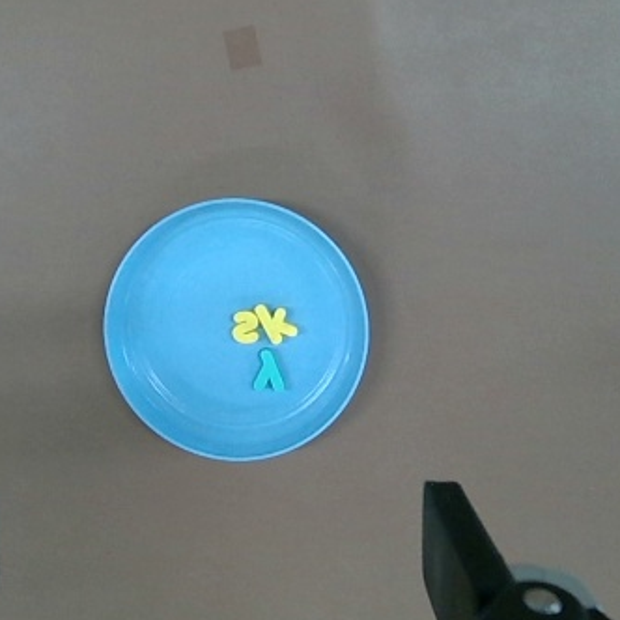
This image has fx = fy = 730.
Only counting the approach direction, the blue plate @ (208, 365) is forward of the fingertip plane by 39.0 centimetres.
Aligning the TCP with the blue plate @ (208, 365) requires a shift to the left.
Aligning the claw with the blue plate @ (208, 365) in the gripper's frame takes 2.9 centimetres to the left and 8.1 centimetres down.
